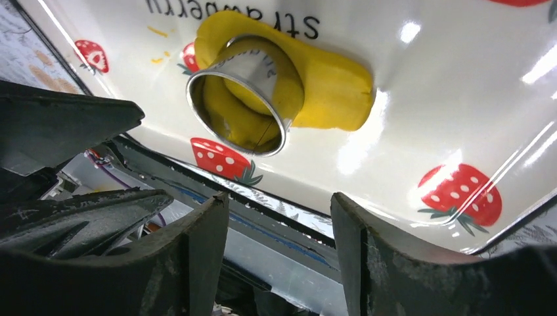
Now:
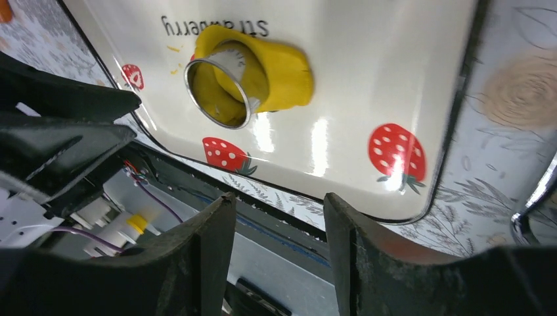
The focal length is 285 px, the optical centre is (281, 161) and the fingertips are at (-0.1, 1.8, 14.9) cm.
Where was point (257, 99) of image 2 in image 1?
[290, 119]
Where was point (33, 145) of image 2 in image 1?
out of view
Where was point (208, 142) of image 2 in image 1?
[198, 142]
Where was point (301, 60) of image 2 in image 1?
[364, 81]
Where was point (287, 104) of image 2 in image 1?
[325, 124]
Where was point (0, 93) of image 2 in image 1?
out of view
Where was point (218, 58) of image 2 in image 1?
[239, 68]
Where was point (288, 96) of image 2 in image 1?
[329, 116]
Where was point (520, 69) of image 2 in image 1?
out of view
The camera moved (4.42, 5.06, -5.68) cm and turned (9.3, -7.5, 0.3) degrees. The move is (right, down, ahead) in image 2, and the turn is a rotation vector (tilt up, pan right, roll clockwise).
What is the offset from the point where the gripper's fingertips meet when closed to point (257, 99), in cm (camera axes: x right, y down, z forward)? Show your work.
Same point in image 1: (290, 119)
Lens distortion: small
Without the rotation = (290, 119) rotated by (-9.3, 7.5, -0.3) degrees = (327, 165)
Parallax in x = 327 - 257 = 70 px
Pixels from centre = 327 - 281 = 46 px
Depth = (focal length × move right - pixels from centre × move ahead) / parallax = (285 × 4.42 - 46 × (-5.68)) / 70 = (1259.7 - (-261.28)) / 70 = 1520.98 / 70 = 21.7 cm
Right of the camera = (x - centre x) × depth / focal length = (257 - 281) × 21.7 / 285 = -1.8 cm
Down from the camera = (y - centre y) × depth / focal length = (99 - 161) × 21.7 / 285 = -4.7 cm
Offset = (right, down, depth) - fingertips = (-1.8, -4.7, 21.7) - (-0.1, 1.8, 14.9) = (-1.7, -6.5, 6.8) cm
Between the fingers? no
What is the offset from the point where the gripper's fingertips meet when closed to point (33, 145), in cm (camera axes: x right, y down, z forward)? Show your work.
Same point in image 1: out of view, so can't triangulate
Estimated depth ≈ 20.0 cm
Right of the camera ≈ -17.6 cm
Down from the camera ≈ -1.2 cm
Offset = (right, down, depth) - fingertips = (-17.6, -1.2, 20.0) - (-0.1, 1.8, 14.9) = (-17.5, -3.0, 5.1) cm
Between the fingers? no
